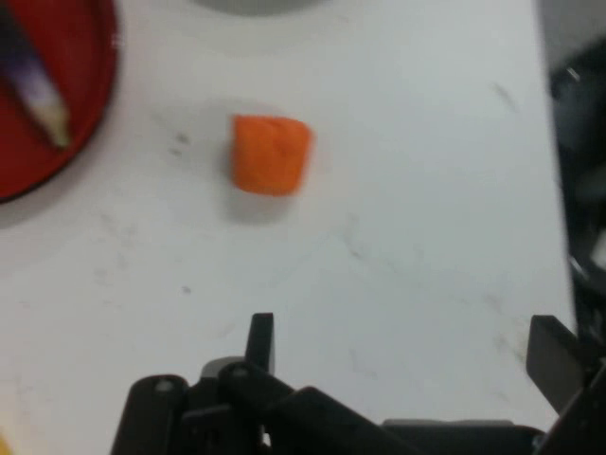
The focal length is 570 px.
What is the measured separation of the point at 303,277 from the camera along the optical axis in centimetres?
41.8

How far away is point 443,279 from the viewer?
416 mm

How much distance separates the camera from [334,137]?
425 mm

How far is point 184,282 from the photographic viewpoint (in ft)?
1.38

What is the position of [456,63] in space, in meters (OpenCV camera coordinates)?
(0.113, -0.121, 0.427)

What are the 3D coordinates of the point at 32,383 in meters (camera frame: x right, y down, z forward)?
(-0.195, 0.113, 0.415)

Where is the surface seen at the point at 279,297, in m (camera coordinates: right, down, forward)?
(-0.017, 0.051, 0.417)

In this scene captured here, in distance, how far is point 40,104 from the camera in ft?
1.30

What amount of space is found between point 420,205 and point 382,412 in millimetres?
152

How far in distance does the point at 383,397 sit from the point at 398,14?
0.28 meters

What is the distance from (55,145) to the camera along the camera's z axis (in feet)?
1.34

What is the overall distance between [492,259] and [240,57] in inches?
9.37

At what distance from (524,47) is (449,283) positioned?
0.18 m

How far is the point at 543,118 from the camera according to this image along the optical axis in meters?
0.42

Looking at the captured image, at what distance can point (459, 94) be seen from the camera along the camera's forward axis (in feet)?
1.40

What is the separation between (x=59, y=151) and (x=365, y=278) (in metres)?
0.24

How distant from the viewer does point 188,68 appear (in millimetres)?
431

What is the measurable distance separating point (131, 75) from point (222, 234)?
0.14 m
